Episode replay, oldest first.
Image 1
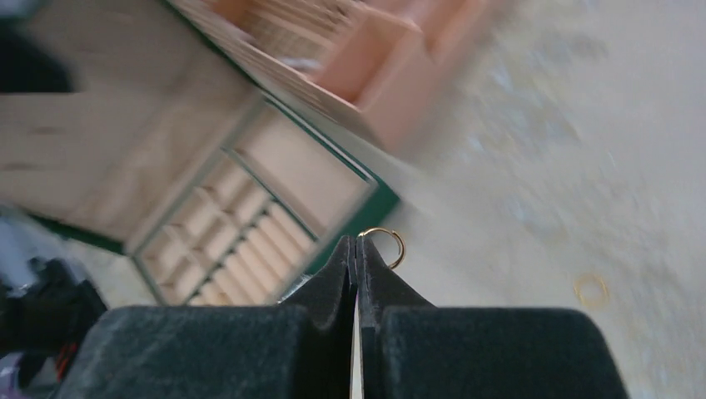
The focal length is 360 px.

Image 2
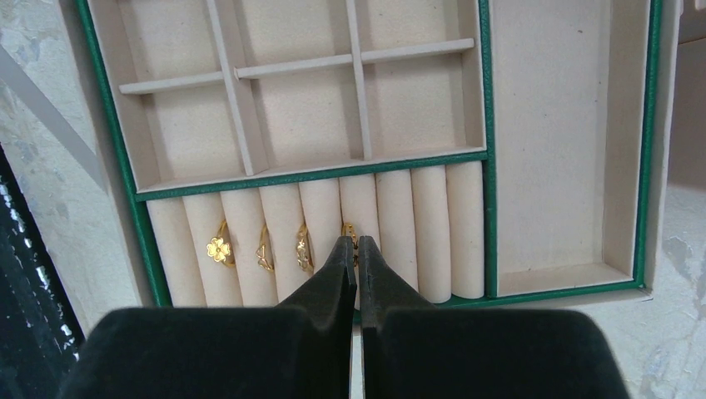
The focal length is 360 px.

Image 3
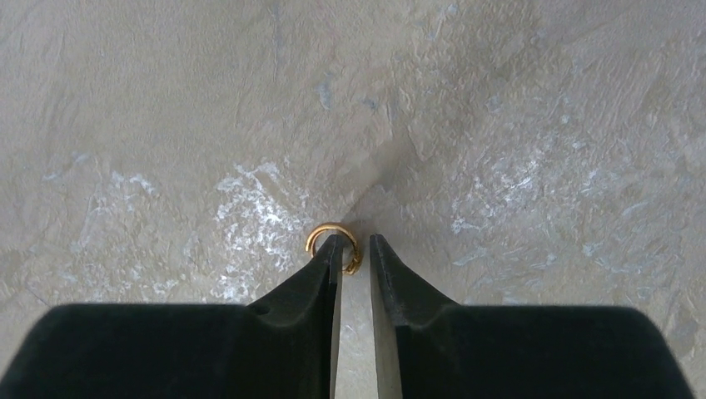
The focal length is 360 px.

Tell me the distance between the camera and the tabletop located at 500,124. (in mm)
Estimated at 137 millimetres.
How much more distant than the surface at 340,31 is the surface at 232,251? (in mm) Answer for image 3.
The surface at 232,251 is 27 millimetres farther back.
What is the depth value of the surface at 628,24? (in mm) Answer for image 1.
Depth: 314 millimetres.
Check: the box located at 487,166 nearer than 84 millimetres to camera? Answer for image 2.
no
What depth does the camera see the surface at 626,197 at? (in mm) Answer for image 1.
Approximately 277 millimetres.
